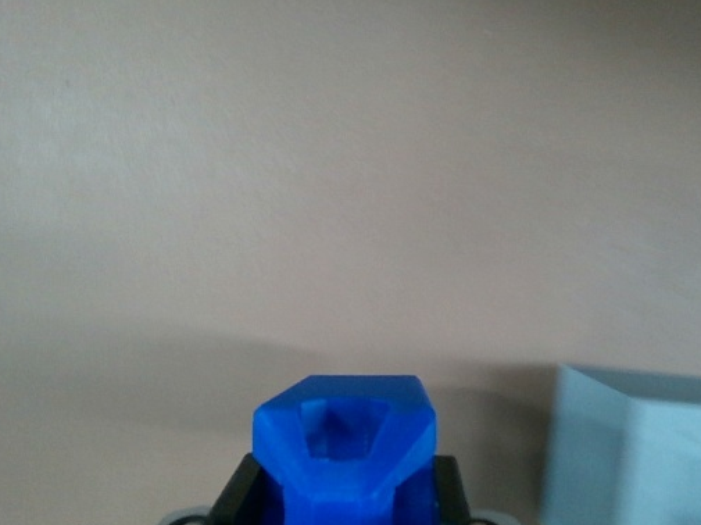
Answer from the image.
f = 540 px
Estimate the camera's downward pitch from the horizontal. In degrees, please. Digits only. 90
